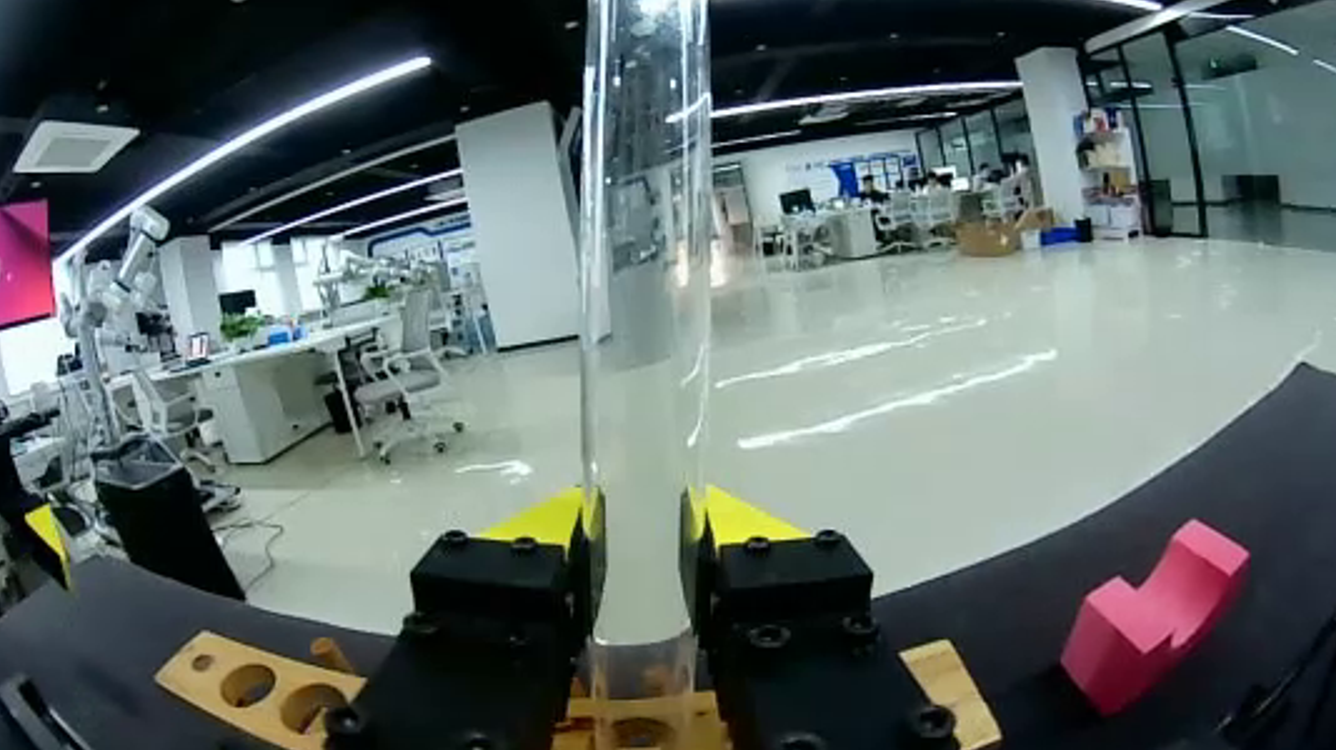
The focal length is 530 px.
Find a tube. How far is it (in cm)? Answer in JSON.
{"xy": [649, 106], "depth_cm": 8.4}
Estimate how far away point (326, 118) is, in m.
3.832
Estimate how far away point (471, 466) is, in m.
2.439
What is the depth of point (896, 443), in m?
1.961
